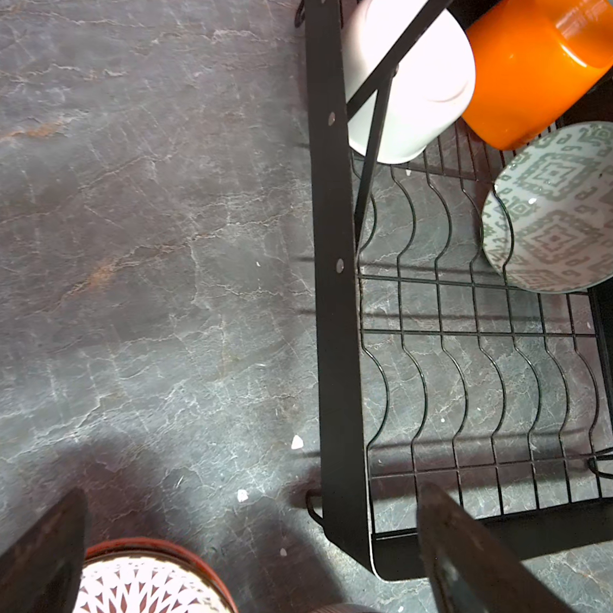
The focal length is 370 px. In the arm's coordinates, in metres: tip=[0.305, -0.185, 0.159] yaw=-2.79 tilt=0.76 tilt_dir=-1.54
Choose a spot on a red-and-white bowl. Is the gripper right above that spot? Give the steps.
Red-and-white bowl: pixel (148, 589)
Spot straight below the gripper: (183, 442)
Error right in the picture ≈ -0.021 m
Error up in the picture ≈ -0.049 m
Picture right, in the arm's axes = (cos(yaw), sin(yaw)) = (cos(-2.79), sin(-2.79)) = (-0.939, -0.344)
Picture up, in the arm's axes = (-sin(yaw), cos(yaw)) = (0.344, -0.939)
Move = error right × picture right + error up × picture up = -0.021 × (-0.939, -0.344) + (-0.049) × (0.344, -0.939) = (0.003, 0.053) m
Goal = tip + move = (0.305, -0.185) + (0.003, 0.053) = (0.308, -0.132) m
Distance to move = √(0.003² + 0.053²) = 0.053 m
Lined up (within 0.02 m)? 0.053 ≥ 0.02, so no
